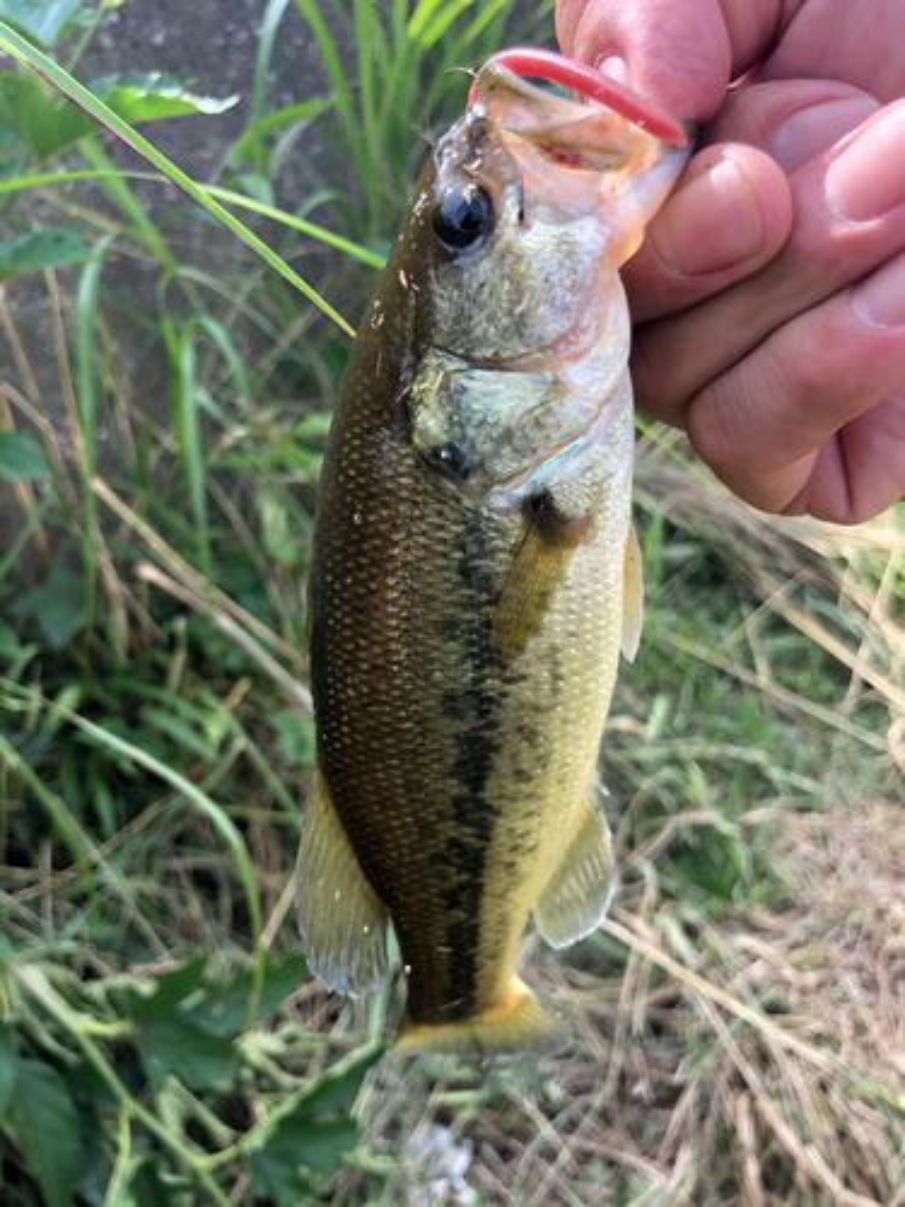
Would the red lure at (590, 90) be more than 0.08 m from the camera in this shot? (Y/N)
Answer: Y
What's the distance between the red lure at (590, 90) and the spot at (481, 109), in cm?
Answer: 2.1
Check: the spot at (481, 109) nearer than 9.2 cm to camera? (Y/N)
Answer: N
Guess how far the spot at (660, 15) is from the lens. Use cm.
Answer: 16.8
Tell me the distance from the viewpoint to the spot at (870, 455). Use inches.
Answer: 8.4
